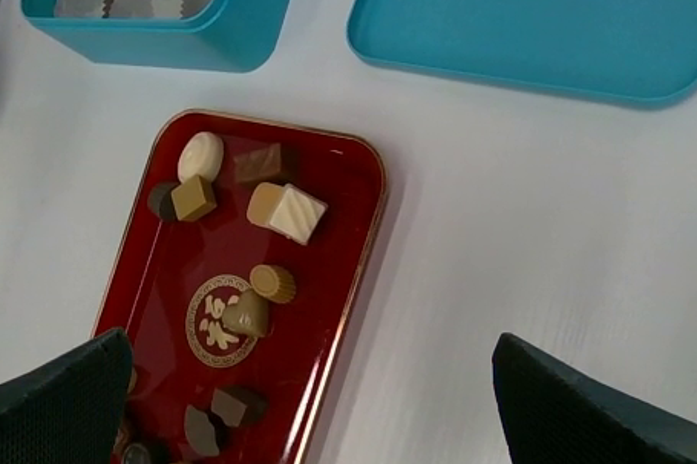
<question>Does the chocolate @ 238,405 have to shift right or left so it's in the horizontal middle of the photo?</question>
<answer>Right</answer>
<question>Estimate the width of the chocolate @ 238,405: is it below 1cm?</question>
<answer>No</answer>
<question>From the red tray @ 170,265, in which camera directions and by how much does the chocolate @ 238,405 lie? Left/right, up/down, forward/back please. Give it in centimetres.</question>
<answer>Right by 5.2cm, down by 7.5cm, back by 6.4cm</answer>
